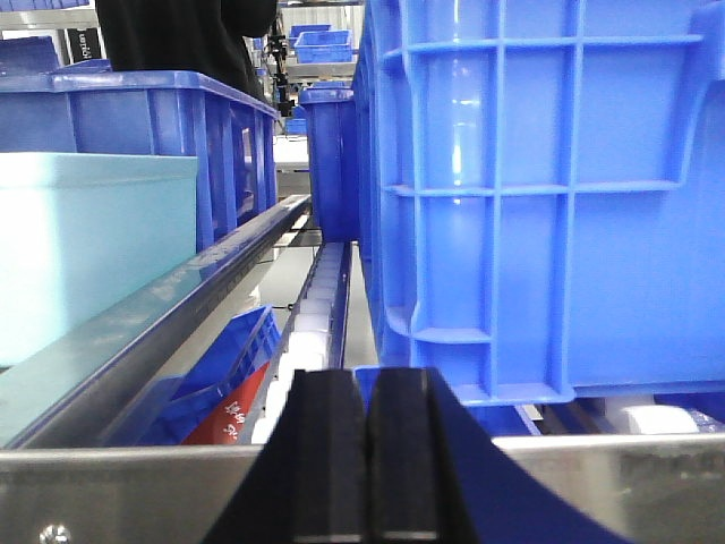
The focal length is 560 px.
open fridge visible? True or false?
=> False
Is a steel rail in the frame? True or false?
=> True
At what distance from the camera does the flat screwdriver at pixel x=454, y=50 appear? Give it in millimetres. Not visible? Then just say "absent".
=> absent
